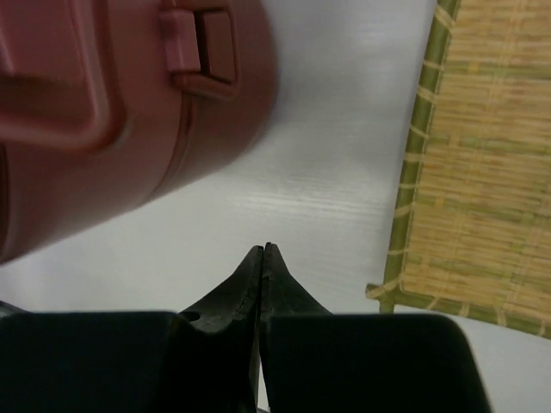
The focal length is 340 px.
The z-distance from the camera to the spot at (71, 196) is 0.11 m.
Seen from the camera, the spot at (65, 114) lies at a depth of 0.10 m.
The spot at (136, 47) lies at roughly 0.11 m from the camera.
